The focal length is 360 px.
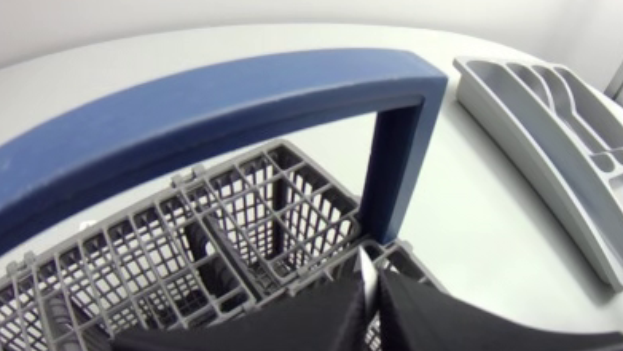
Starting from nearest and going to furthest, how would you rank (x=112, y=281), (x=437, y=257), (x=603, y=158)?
(x=112, y=281)
(x=437, y=257)
(x=603, y=158)

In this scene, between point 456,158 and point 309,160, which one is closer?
point 309,160

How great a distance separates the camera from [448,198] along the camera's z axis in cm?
34.1

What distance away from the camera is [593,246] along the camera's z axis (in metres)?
0.27

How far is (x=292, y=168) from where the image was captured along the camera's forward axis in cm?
18.7

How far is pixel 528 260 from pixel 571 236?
78 millimetres

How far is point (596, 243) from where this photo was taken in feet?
0.88

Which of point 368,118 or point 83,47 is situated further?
point 83,47

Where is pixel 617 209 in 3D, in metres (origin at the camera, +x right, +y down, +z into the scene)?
(0.346, 0.038, 0.303)

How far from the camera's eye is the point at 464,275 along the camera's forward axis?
0.923ft

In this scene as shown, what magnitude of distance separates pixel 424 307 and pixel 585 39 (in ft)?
3.62

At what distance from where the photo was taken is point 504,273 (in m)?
0.28

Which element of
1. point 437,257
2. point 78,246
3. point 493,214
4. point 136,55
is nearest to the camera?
point 78,246

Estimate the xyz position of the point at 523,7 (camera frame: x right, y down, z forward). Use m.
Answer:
(0.468, -0.396, 0.659)

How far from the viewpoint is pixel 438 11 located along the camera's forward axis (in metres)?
0.64

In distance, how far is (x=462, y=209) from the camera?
33.2 centimetres

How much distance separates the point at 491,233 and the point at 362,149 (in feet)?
0.52

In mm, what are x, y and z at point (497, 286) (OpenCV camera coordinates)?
(160, 98, 274)

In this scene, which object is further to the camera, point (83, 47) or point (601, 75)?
point (601, 75)

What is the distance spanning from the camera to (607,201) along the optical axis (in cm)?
31.5

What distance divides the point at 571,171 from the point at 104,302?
0.51 meters

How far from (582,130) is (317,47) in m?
0.44

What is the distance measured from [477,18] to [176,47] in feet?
1.96
